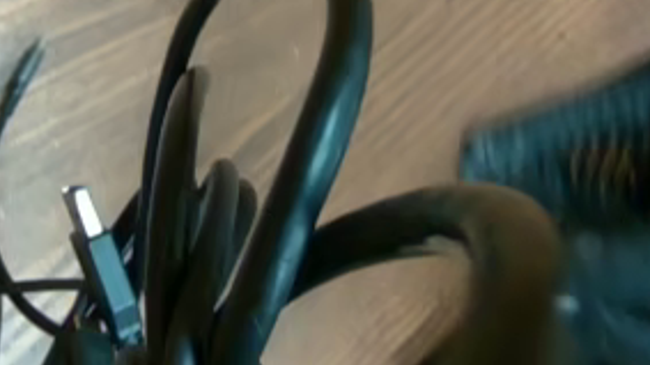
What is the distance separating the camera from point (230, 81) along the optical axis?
41.4 cm

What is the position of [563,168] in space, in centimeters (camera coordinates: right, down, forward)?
(5.8, -0.4, 19.6)

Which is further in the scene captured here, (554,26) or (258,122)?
(554,26)

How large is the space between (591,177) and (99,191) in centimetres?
24.5

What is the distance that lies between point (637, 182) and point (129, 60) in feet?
0.84

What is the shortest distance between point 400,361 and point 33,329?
25.0cm

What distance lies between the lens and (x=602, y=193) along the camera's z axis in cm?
20.1

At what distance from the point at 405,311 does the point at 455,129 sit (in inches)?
5.07

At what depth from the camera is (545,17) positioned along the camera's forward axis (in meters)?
0.60

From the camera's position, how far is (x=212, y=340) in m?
0.09

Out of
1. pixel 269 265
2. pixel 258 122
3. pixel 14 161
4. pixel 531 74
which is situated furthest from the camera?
pixel 531 74

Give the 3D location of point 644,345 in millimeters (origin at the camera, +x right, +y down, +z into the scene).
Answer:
(60, 31, 157)

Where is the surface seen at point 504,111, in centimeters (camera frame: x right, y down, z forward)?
(12.4, -5.1, 55.1)

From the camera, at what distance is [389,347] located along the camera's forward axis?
0.50 meters

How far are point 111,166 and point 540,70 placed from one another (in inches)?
14.17

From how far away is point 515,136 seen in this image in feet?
0.62

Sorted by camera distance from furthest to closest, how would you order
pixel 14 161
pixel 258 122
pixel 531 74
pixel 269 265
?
pixel 531 74 → pixel 258 122 → pixel 14 161 → pixel 269 265

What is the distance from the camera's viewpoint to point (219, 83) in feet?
1.34

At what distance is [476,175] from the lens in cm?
19.3

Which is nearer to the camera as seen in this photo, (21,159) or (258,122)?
(21,159)

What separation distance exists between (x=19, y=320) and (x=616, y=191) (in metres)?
0.27

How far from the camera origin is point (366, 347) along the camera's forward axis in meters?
0.49
